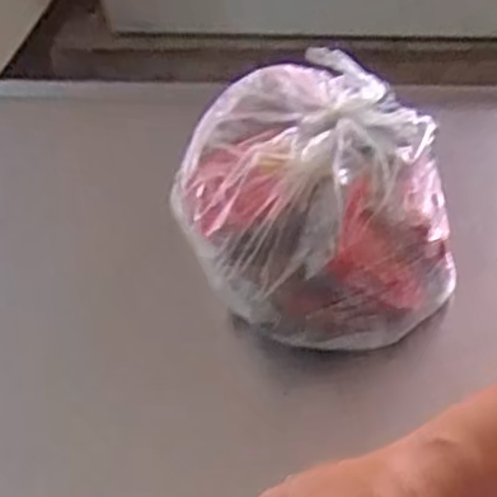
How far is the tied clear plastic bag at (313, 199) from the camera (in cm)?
61.8
